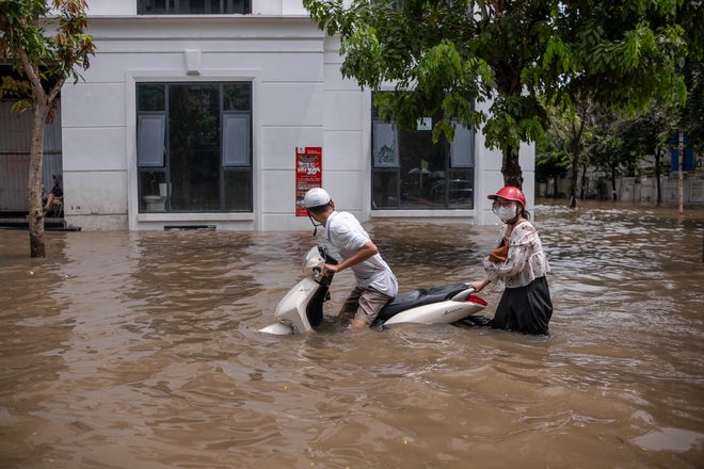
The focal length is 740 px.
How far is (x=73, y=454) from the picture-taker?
12.4 feet

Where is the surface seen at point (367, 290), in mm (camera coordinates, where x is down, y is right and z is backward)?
(485, 134, -6391)

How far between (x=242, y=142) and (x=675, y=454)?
47.4 feet

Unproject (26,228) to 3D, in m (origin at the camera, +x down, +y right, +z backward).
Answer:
(-0.13, -7.40, -16.75)

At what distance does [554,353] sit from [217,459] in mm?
3078

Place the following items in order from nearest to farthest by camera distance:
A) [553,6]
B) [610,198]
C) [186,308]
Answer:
[186,308] < [553,6] < [610,198]

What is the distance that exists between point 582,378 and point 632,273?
18.7ft

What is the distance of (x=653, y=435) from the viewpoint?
403 centimetres

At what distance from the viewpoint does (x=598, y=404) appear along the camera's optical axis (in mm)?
4484

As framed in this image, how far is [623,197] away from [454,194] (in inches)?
912

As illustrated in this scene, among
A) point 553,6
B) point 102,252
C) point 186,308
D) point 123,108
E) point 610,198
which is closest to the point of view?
point 186,308

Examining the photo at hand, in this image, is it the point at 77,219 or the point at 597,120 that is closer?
the point at 77,219

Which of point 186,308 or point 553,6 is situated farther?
point 553,6

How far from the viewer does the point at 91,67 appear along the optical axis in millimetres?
16969

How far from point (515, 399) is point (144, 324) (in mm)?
3808

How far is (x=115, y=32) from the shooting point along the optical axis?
16953mm

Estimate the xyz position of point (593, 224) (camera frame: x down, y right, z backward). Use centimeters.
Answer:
(-27, 650, -1983)

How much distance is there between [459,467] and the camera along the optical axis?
364 centimetres

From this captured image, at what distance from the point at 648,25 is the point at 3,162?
16.1m

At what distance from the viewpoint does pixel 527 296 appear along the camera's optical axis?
19.9 ft

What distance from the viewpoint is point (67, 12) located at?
12.6 m

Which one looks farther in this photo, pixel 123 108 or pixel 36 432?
pixel 123 108

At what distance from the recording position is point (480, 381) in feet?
16.4
